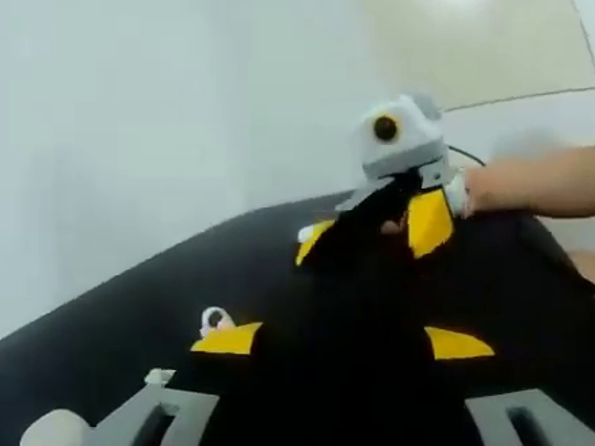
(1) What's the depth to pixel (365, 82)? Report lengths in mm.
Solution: 630 mm
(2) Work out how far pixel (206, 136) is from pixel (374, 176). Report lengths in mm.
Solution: 639 mm
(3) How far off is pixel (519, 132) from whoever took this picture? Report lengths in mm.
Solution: 494 mm
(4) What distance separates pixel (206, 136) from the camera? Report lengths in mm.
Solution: 766 mm
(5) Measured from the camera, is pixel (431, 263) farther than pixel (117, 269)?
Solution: no
